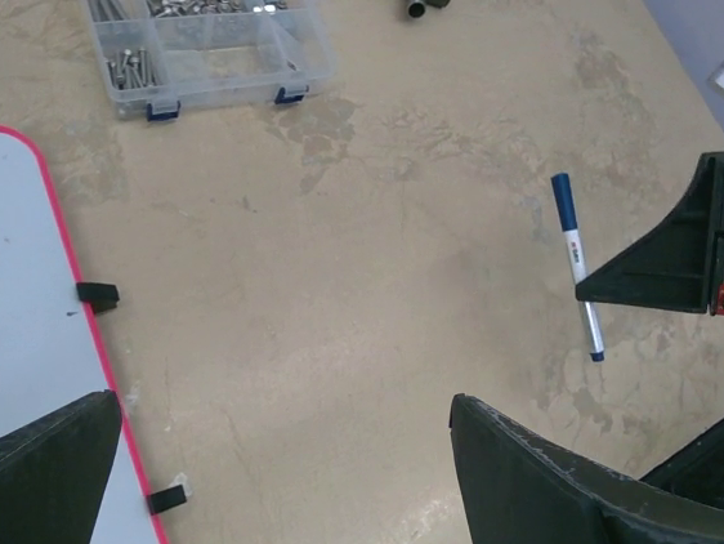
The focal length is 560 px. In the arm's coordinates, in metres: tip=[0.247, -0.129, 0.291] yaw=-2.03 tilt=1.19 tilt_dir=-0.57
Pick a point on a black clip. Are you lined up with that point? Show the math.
Black clip: at (99, 295)
Spot straight below the gripper: (192, 468)
Error right in the picture ≈ -0.075 m
Error up in the picture ≈ 0.113 m
Picture right, in the arm's axes = (cos(yaw), sin(yaw)) = (cos(-2.03), sin(-2.03)) = (-0.443, -0.896)
Picture up, in the arm's axes = (-sin(yaw), cos(yaw)) = (0.896, -0.443)
Move = error right · picture right + error up · picture up = -0.075 · (-0.443, -0.896) + 0.113 · (0.896, -0.443) = (0.134, 0.017) m
Target = tip + move = (0.247, -0.129) + (0.134, 0.017) = (0.381, -0.112) m
Distance to move = √(0.134² + 0.017²) = 0.135 m
Lined up (within 0.02 m)? 0.135 ≥ 0.02, so no
